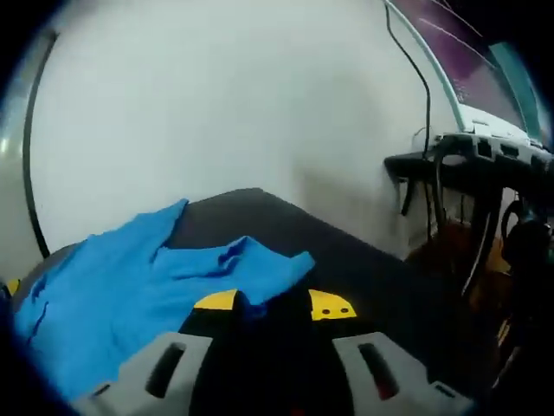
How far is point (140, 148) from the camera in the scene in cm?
49.4

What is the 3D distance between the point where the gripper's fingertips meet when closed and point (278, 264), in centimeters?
3.8

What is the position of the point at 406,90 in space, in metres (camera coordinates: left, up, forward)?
(-0.843, 0.754, 0.775)

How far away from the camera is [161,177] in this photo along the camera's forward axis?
546 mm

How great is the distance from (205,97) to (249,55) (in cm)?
24.8

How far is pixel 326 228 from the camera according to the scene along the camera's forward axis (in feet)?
0.739

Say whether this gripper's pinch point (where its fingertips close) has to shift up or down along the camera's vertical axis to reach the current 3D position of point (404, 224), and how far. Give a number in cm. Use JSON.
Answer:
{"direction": "down", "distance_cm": 6.6}

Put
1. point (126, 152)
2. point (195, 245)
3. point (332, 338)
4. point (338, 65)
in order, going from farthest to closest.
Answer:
1. point (338, 65)
2. point (126, 152)
3. point (195, 245)
4. point (332, 338)

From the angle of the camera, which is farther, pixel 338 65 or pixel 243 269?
pixel 338 65

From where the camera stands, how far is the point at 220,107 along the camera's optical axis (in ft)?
1.804

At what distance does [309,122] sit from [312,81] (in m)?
0.188

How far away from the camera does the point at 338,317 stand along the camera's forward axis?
0.072 metres

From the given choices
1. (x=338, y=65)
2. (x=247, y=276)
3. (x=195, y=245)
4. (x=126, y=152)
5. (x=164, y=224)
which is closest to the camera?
(x=247, y=276)

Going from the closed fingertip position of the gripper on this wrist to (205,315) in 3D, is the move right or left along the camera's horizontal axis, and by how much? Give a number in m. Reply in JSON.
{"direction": "left", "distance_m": 0.046}

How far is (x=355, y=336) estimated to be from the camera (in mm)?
55

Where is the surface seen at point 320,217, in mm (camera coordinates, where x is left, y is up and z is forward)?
(-195, -48, 787)

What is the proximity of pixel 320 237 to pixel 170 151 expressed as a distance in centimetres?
57.5

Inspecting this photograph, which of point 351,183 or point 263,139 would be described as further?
point 351,183

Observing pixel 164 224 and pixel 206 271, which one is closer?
pixel 206 271

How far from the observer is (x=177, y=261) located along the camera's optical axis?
187 mm

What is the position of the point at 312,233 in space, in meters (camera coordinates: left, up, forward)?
(-0.045, -0.033, 0.220)

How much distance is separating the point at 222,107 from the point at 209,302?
63.4 cm

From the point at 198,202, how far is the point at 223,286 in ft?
1.602

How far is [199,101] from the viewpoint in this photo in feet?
1.713

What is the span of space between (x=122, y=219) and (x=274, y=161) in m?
0.641

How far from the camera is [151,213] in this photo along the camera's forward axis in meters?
0.467

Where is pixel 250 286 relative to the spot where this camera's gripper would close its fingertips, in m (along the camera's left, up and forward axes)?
(0.032, -0.010, 0.013)
